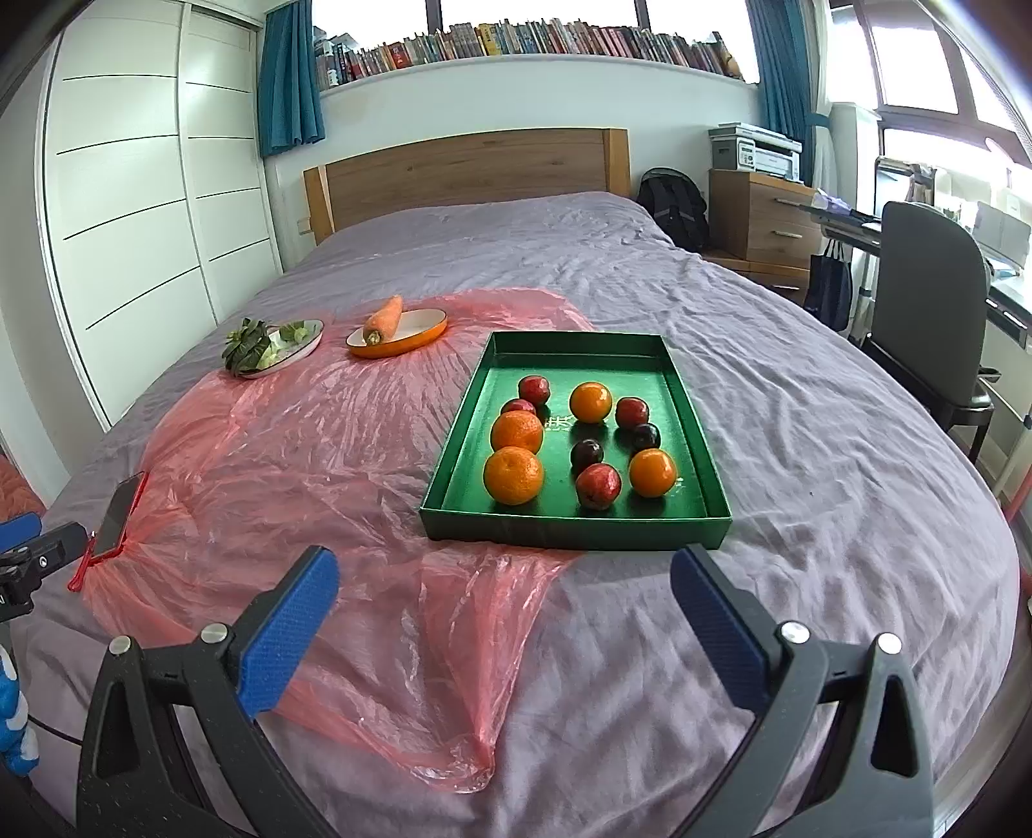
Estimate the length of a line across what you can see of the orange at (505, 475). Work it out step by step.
Actual span ≈ 4.5 cm
Opposite edges: (483, 475), (544, 475)
Apparent span = 544 - 483 = 61 px
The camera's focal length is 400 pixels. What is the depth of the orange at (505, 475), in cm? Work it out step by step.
Distance = focal length · actual span / apparent span = 400 · 4.5 / 61 = 29.5 cm
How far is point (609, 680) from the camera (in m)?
0.183
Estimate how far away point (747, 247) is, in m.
1.375
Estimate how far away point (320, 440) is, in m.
0.398
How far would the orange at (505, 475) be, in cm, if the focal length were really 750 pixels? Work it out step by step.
Distance = focal length · actual span / apparent span = 750 · 4.5 / 61 = 55.3 cm
